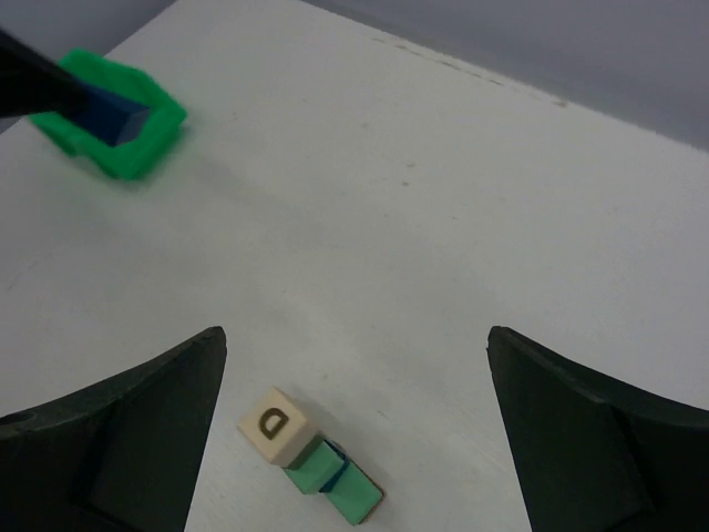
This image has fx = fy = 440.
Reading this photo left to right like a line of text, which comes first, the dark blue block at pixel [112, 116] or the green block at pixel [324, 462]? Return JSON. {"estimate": "the dark blue block"}
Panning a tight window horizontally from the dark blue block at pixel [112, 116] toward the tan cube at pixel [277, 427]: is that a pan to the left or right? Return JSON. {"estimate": "right"}
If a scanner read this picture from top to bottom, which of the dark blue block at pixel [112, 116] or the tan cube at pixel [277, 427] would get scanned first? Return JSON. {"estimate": "the dark blue block"}
